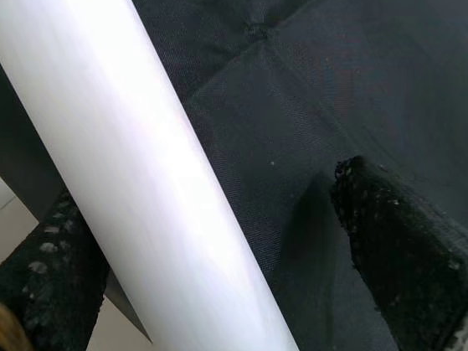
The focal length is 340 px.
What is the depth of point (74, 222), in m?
0.07
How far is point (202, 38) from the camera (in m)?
0.11
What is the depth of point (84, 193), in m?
0.07
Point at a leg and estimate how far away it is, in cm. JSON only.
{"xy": [126, 164], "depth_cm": 6.3}
